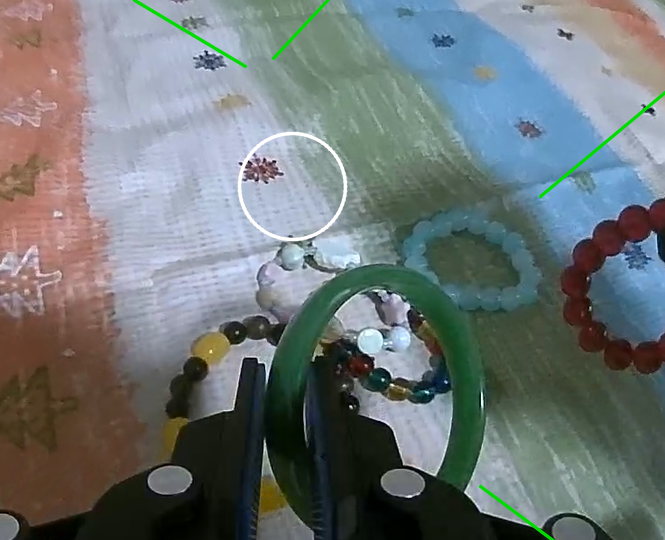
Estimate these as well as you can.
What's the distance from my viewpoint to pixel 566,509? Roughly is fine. The depth is 8 inches.
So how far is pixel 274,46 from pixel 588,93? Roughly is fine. I'd say 10 inches.
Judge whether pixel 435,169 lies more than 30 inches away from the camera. no
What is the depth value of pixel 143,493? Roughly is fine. Roughly 3 inches from the viewpoint.
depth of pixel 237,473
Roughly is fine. That's 3 inches.
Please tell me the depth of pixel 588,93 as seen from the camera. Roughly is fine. Depth: 16 inches.
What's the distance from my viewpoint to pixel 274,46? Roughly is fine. Looks like 15 inches.
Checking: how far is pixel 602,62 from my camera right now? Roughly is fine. Maybe 18 inches.
